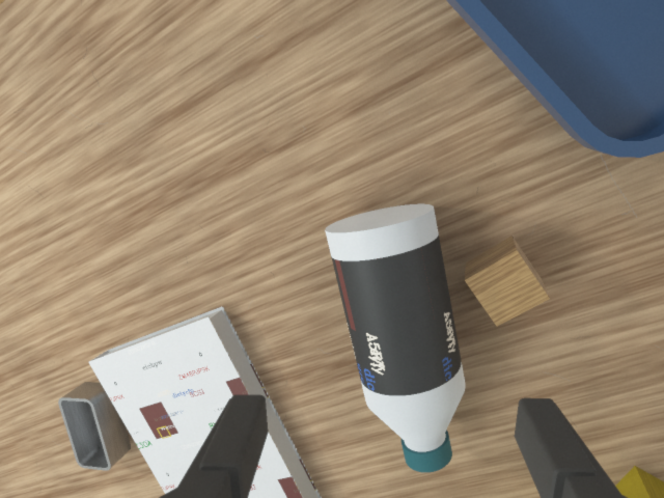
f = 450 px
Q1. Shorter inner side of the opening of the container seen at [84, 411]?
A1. 30 mm

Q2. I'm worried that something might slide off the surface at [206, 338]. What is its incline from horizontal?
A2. 0°

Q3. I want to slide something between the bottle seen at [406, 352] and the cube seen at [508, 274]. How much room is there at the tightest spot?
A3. 10 mm

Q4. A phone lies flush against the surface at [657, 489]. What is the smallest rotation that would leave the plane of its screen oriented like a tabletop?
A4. 90°

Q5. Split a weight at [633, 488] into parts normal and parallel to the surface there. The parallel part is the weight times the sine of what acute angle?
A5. 90°

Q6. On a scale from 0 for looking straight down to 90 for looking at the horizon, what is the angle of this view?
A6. 24°

